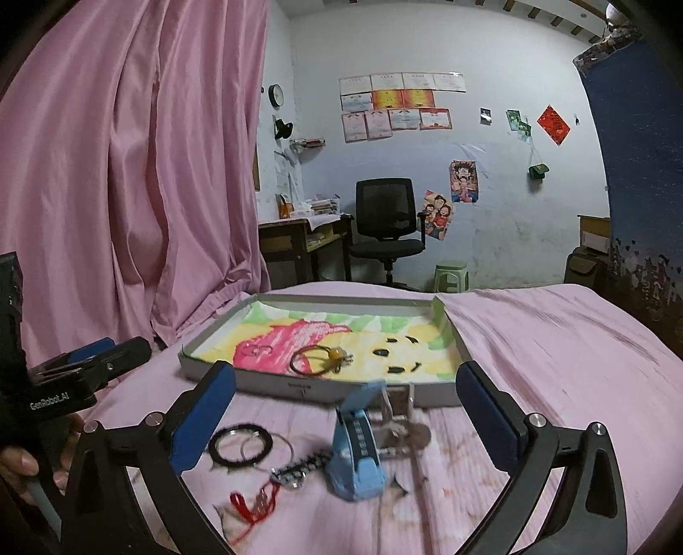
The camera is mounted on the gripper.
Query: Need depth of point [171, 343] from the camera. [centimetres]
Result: 57.2 centimeters
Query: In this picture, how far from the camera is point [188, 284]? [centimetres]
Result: 76.0 centimeters
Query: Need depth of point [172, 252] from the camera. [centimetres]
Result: 57.1 centimeters
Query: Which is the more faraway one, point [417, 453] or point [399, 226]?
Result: Point [399, 226]
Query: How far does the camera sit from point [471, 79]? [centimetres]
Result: 158.2 centimeters
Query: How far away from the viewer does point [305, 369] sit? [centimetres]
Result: 30.9 centimeters
